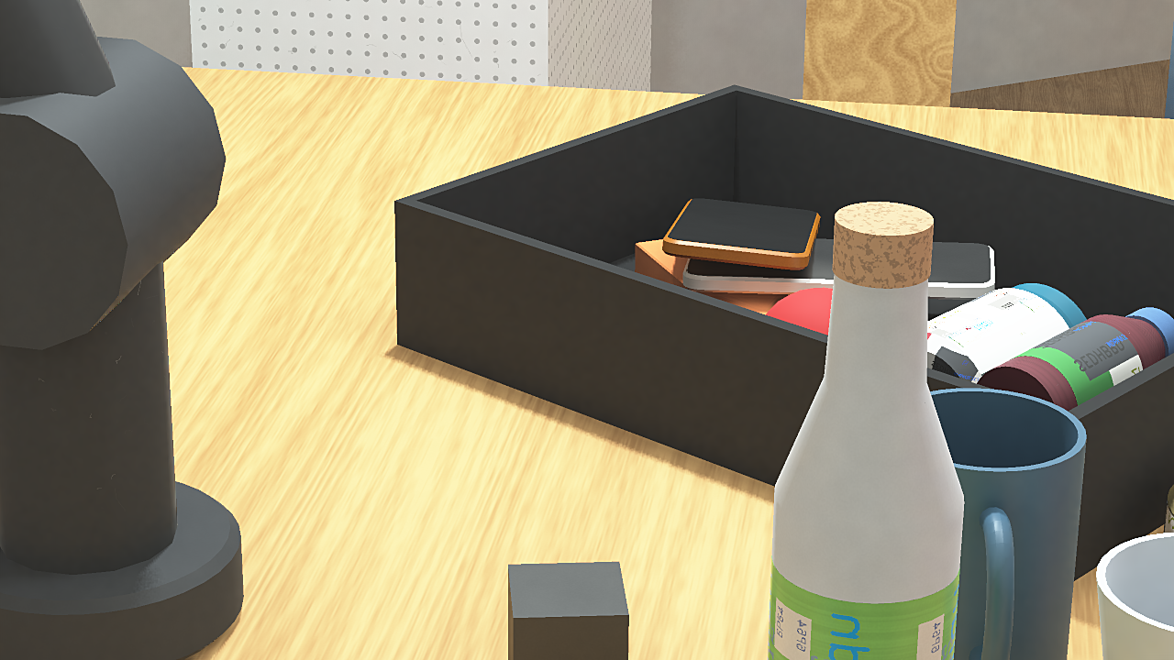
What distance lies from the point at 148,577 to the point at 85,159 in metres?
0.17

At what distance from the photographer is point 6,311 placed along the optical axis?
0.96 m

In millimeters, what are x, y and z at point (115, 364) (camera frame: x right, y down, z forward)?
(-174, 13, 987)

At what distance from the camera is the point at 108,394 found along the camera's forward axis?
3.246 feet

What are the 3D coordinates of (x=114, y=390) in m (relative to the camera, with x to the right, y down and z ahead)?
(-0.175, 0.022, 0.990)

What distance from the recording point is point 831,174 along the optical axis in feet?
4.68

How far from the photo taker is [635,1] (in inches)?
118.19

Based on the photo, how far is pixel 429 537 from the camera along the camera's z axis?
1.12 meters

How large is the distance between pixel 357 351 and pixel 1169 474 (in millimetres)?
402

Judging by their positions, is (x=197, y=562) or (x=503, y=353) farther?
(x=503, y=353)

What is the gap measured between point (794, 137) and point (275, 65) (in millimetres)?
1076

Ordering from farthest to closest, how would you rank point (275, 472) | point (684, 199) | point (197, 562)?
point (684, 199) > point (275, 472) > point (197, 562)

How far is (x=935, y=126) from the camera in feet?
5.39

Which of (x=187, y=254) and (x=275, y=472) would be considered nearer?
(x=275, y=472)

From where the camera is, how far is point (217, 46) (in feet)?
7.97

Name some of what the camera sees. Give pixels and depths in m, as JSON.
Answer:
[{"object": "bottle", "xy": [869, 467], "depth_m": 0.819}]

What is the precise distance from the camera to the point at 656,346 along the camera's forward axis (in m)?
1.20

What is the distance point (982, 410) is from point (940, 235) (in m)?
0.38
